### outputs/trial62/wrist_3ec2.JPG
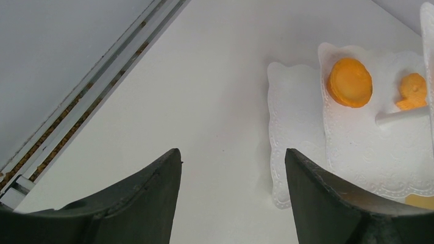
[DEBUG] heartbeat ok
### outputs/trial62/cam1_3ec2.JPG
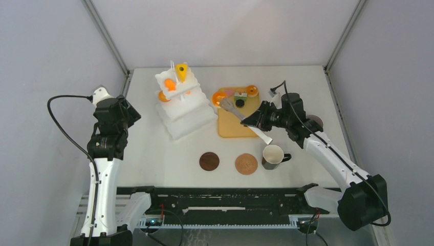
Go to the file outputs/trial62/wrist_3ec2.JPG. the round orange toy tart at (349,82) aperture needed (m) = 0.054
